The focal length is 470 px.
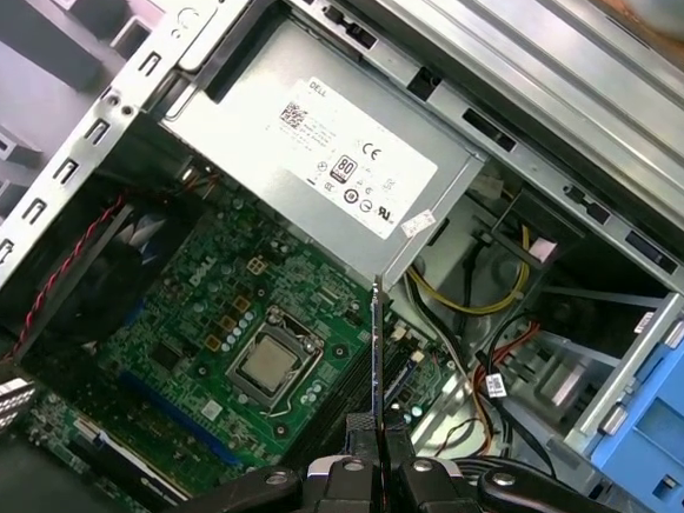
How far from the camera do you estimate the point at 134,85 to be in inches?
8.09

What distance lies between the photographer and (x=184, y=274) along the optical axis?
1.178 feet

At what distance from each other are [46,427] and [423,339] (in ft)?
0.968

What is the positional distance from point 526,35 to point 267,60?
10.01 inches

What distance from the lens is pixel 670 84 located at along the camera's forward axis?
0.367 m

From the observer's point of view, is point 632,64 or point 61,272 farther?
point 632,64

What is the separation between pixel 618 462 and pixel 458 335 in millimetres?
163

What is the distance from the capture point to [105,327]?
0.284 m

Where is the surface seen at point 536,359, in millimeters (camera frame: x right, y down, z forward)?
(150, 80, 359)

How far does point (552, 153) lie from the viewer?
0.667ft

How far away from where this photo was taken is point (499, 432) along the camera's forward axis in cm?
33.8

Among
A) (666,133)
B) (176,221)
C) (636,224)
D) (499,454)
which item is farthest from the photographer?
(666,133)

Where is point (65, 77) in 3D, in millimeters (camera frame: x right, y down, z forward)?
(-208, -135, 350)

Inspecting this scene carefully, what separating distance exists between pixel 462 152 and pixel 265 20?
109 mm

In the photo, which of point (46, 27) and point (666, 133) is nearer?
point (46, 27)

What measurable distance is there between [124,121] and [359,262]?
0.122 m

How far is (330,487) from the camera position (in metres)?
0.102

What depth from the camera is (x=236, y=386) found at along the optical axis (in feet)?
1.162

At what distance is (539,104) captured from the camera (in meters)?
0.366

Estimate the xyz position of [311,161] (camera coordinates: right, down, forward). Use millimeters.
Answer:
(-14, -44, 217)

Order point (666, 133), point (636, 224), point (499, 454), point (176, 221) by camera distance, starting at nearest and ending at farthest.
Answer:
point (636, 224)
point (176, 221)
point (499, 454)
point (666, 133)

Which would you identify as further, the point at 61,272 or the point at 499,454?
the point at 499,454

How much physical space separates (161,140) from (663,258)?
0.252m
